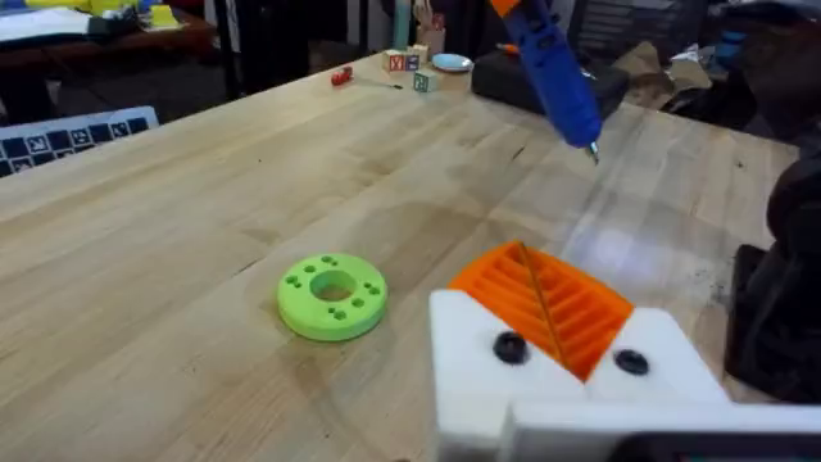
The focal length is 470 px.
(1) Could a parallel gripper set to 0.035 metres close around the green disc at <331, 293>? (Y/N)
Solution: N
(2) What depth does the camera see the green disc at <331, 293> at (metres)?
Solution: approximately 0.399 metres
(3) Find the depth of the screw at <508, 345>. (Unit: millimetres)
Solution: approximately 113 millimetres
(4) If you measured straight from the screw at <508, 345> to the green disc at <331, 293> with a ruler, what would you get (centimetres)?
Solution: approximately 30.0 centimetres
